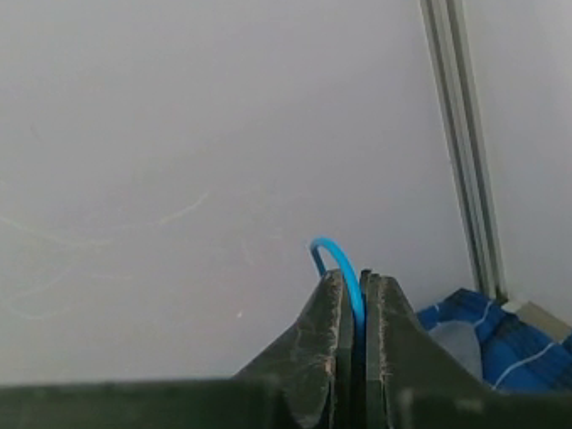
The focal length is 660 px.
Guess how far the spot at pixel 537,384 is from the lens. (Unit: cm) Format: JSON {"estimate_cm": 63.2}
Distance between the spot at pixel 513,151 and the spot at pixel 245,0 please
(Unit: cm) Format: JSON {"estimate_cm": 31.5}
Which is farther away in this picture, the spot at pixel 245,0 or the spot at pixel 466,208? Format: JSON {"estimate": "spot at pixel 466,208"}
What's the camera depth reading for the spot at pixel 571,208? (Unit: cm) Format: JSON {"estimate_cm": 63.5}
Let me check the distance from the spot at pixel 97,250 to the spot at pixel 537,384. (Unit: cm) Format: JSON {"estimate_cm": 43.5}
